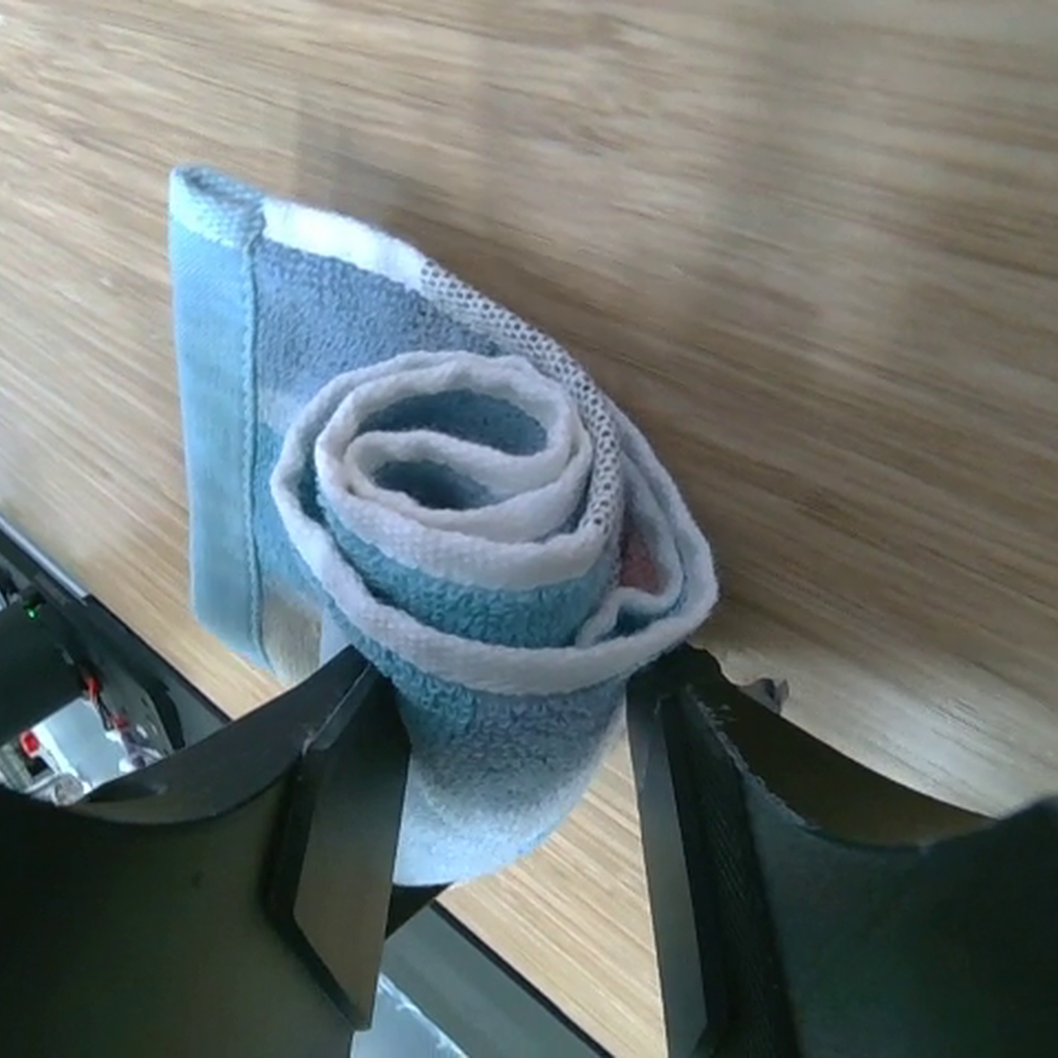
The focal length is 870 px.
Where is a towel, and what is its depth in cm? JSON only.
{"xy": [413, 474], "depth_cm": 11.4}
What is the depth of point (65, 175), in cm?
21.4
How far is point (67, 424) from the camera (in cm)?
31.5
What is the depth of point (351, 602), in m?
0.110
